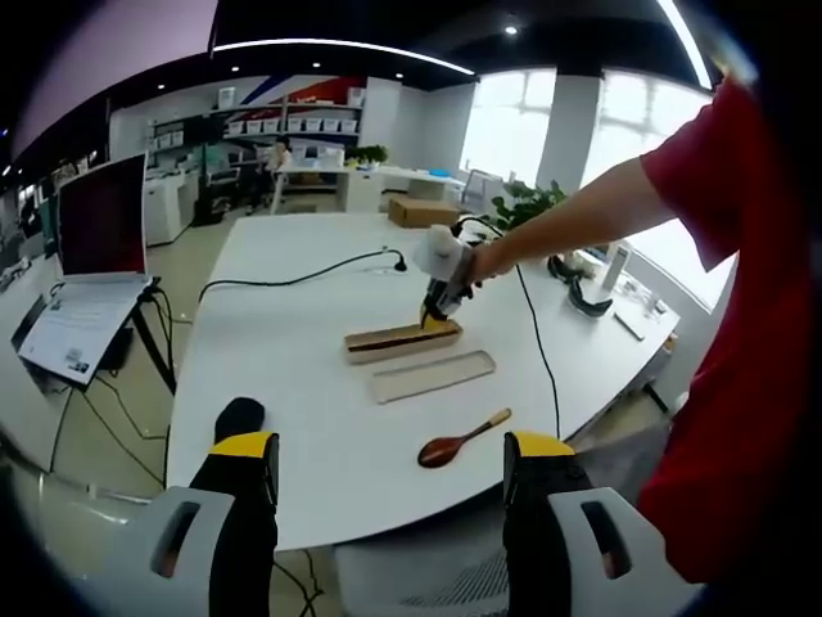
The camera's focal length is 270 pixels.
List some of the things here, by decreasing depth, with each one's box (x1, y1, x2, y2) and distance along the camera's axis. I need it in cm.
gray office chair: [460, 170, 505, 215], 312.0 cm
green potted plant: [347, 145, 388, 167], 306.5 cm
cardboard box: [388, 197, 460, 229], 109.4 cm
green potted plant: [483, 180, 566, 231], 101.0 cm
beige rectangular box: [344, 320, 462, 364], 47.9 cm
beige rectangular box: [371, 351, 496, 404], 43.7 cm
brown wooden spoon: [417, 407, 511, 468], 32.8 cm

